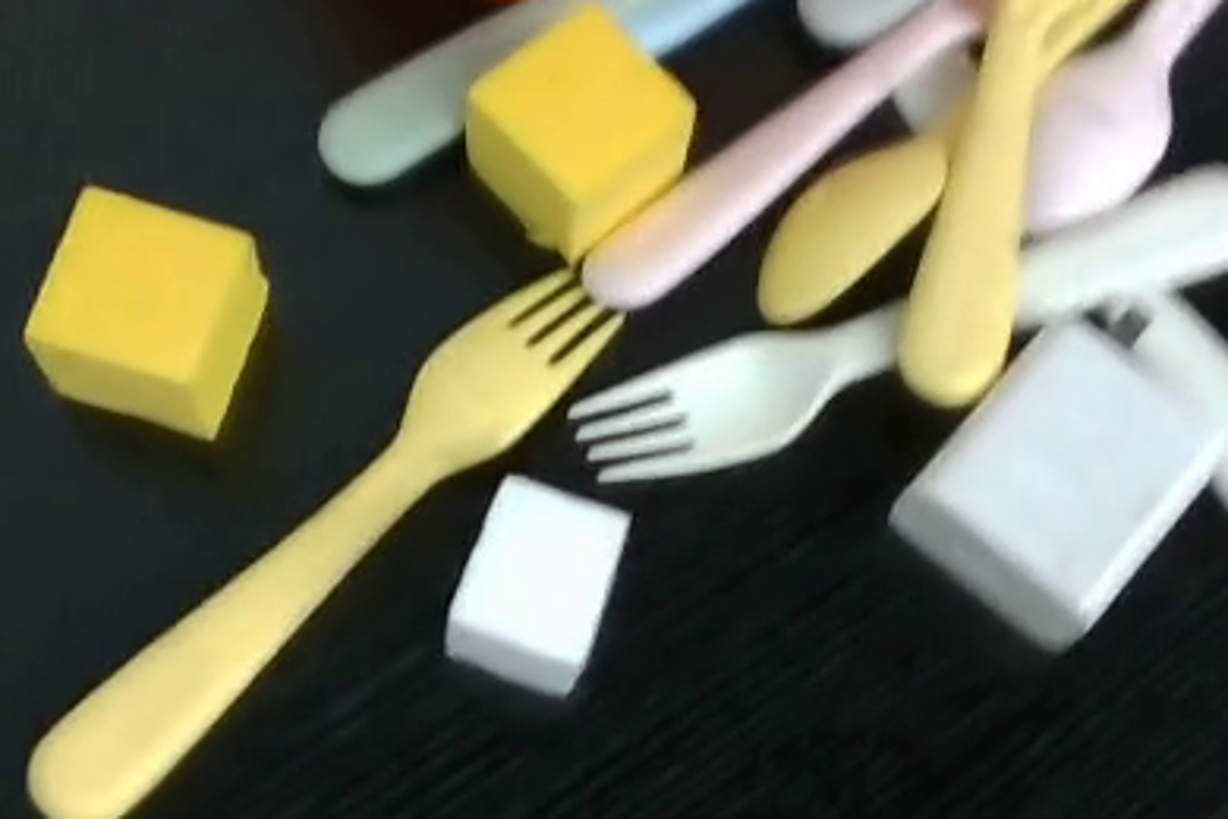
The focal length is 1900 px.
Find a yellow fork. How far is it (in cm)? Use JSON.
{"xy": [313, 555], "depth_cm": 39.8}
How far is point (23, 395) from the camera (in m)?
0.412
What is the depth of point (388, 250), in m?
0.425
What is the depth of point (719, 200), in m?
0.427
